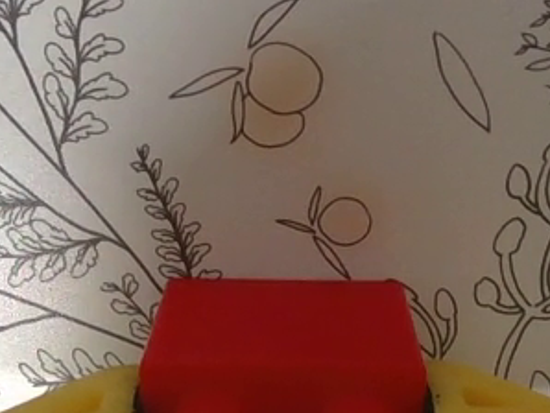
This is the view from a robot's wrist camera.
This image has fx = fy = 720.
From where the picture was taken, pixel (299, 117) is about 89 mm away.
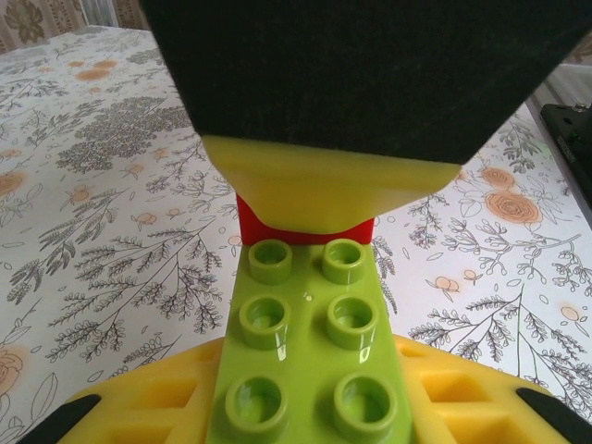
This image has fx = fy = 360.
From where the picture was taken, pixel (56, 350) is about 176 mm away.
